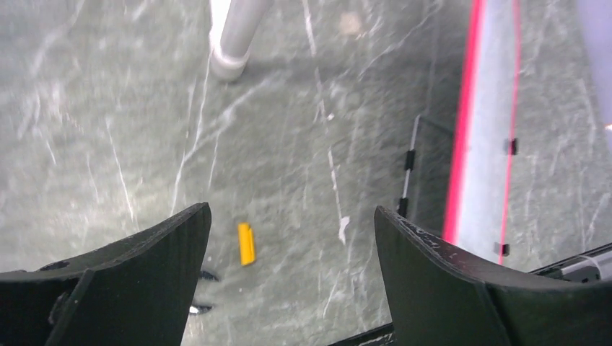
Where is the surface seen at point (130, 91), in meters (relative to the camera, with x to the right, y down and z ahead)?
(-0.168, -0.080, 0.299)

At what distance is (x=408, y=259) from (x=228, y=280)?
0.25 m

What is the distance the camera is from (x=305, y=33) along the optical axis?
0.38m

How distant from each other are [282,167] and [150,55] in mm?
175

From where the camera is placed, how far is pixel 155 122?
11.94 inches

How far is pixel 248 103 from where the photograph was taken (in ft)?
1.12

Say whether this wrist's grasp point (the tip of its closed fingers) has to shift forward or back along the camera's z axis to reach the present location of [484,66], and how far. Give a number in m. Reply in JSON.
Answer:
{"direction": "forward", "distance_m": 0.078}

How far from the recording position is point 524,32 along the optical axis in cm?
54.3

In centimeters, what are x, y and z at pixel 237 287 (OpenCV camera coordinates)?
(-6.8, 11.3, 31.2)

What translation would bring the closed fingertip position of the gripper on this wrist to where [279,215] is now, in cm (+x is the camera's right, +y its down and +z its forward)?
(-2.2, 2.7, 18.8)

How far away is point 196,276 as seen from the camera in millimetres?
132

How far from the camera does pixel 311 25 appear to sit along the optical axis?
1.255ft

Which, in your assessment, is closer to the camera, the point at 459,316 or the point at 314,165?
the point at 459,316

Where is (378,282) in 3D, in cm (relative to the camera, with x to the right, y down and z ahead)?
(8.8, 12.8, 37.2)

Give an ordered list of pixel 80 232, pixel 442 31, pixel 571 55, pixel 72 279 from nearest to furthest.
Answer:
pixel 72 279 → pixel 80 232 → pixel 442 31 → pixel 571 55

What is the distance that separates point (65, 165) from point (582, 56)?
0.85 metres

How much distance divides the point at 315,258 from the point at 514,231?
329mm

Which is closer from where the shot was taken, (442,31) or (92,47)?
(92,47)

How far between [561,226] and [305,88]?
48.9 cm

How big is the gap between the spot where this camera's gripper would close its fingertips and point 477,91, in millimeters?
157

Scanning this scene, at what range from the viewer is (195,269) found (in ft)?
0.42

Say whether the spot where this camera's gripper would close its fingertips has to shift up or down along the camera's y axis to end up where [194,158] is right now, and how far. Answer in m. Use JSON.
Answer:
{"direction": "up", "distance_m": 0.034}

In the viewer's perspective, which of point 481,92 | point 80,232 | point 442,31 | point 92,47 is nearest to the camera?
point 481,92

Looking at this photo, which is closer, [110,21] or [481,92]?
[481,92]

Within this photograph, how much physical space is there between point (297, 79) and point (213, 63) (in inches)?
4.03

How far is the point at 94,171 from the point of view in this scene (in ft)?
0.92

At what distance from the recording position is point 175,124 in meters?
0.31
